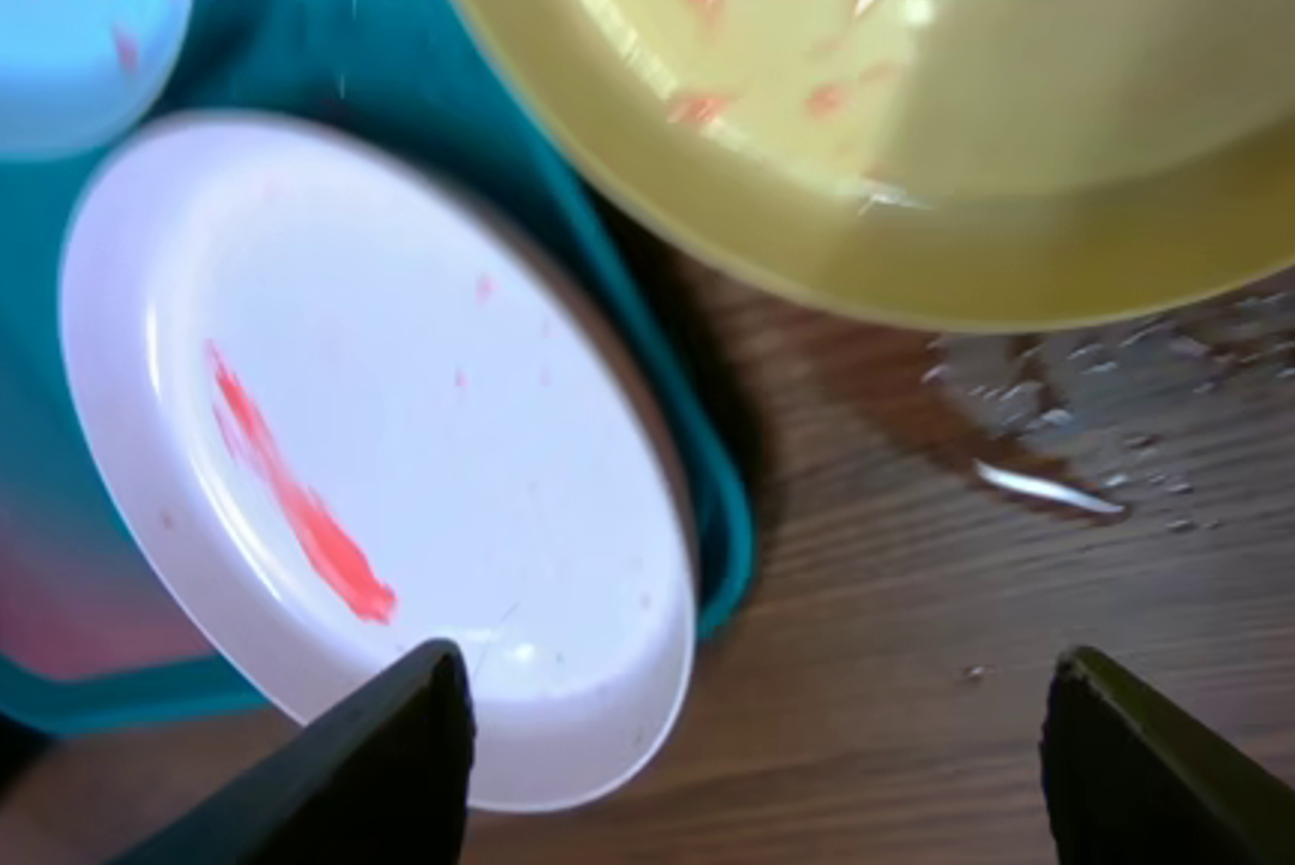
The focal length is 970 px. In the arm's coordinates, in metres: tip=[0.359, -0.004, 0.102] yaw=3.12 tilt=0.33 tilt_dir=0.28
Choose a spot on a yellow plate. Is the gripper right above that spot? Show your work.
Yellow plate: at (1006, 67)
Going straight down, the gripper lands at: (915, 308)
Gap right in the picture ≈ 0.009 m
Gap up in the picture ≈ 0.038 m
Picture right, in the arm's axes = (cos(yaw), sin(yaw)) = (cos(3.12), sin(3.12)) = (-1.000, 0.022)
Picture up, in the arm's axes = (-sin(yaw), cos(yaw)) = (-0.022, -1.000)
Move = gap right · picture right + gap up · picture up = 0.009 · (-1.000, 0.022) + 0.038 · (-0.022, -1.000) = (-0.010, -0.038) m
Goal = tip + move = (0.359, -0.004) + (-0.010, -0.038) = (0.349, -0.042) m
Length of the move = √((-0.010)² + (-0.038)²) = 0.039 m
Lined up (within 0.02 m)? 0.039 ≥ 0.02, so no
